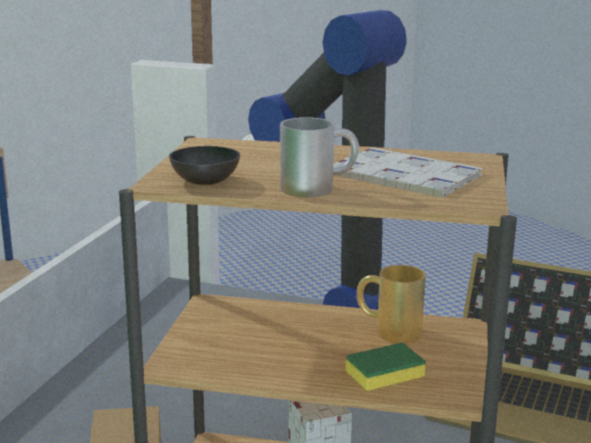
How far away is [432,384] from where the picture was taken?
3.953 ft

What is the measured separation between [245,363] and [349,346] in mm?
159

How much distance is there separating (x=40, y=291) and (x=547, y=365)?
0.995m

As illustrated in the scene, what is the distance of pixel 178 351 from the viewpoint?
128.3 cm

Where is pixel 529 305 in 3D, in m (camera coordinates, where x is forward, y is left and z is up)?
(1.788, -0.468, -0.169)

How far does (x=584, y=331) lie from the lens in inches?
68.70

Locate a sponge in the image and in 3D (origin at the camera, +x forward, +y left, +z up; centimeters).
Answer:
(385,365), at (119.8, -12.1, -19.4)

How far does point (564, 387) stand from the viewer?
1717 mm

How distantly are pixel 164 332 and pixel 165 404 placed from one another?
0.294 meters

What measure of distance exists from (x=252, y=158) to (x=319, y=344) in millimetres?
291

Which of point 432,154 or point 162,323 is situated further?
point 162,323

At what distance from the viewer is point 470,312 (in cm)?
182.8

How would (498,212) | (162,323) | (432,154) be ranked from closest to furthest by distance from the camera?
(498,212), (432,154), (162,323)

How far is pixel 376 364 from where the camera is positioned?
1.203 meters

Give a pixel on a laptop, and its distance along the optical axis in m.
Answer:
[568, 353], 1.749 m

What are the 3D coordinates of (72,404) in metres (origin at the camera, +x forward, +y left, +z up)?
(1.658, 0.419, -0.344)

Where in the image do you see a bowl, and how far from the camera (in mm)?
[204, 157], 1198 mm

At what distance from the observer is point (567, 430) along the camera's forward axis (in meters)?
1.580

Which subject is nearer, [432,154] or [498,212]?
[498,212]

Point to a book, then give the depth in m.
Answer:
[409, 172], 1.177 m

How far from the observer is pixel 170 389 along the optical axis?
1.715 m
